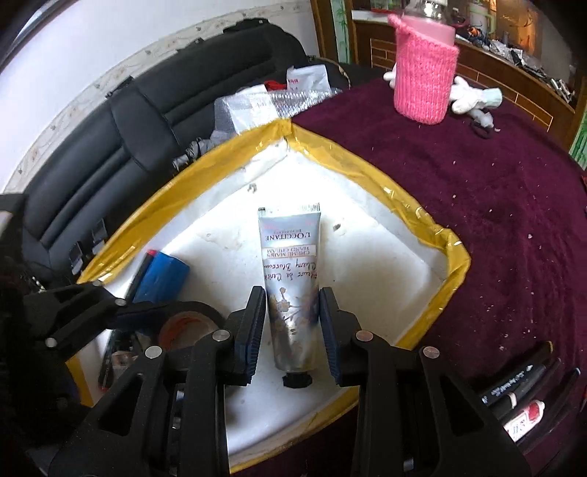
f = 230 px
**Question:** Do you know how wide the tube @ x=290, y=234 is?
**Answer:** About 2.6 centimeters

